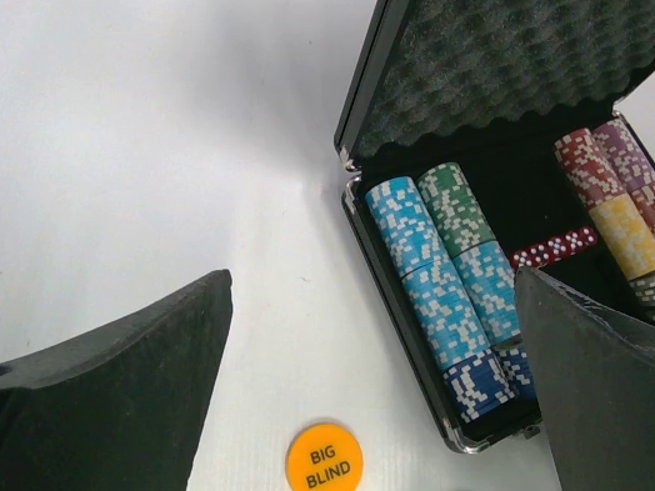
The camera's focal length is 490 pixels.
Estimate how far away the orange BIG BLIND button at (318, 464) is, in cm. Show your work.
Physical size ≈ 5.1 cm
Edges: (285, 464), (364, 464)
Size in pixels = 364 - 285 = 79 px
Depth = focal length * physical size / size in pixels = 490 * 5.1 / 79 = 31.6 cm
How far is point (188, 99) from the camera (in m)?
0.392
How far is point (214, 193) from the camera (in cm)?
36.5
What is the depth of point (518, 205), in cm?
41.9
